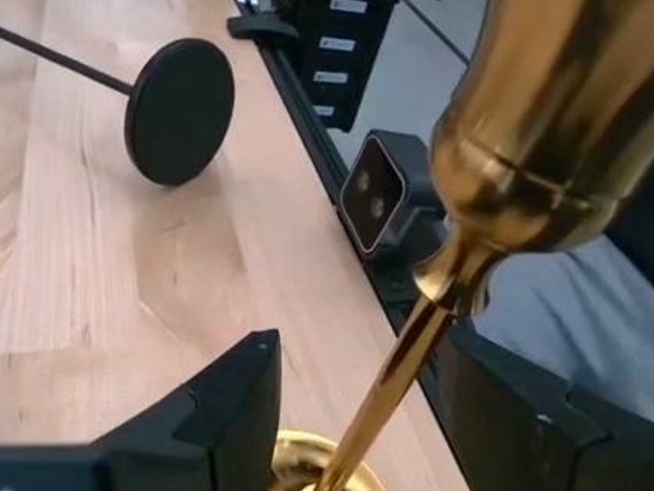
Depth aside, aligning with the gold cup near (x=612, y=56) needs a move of 1.9 cm to the right and 5.7 cm up.
